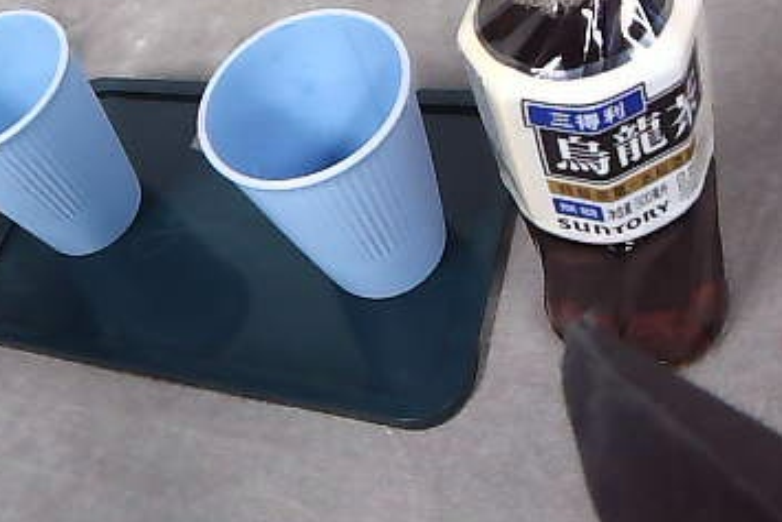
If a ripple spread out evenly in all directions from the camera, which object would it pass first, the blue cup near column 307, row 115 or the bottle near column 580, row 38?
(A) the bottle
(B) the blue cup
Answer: (A) the bottle
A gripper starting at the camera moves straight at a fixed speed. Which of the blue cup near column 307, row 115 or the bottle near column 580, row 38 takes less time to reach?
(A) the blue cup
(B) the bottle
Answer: (B) the bottle
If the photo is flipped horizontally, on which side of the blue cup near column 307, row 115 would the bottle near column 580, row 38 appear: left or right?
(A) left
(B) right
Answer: (A) left
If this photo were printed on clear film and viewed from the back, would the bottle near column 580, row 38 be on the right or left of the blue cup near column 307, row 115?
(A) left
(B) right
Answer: (A) left
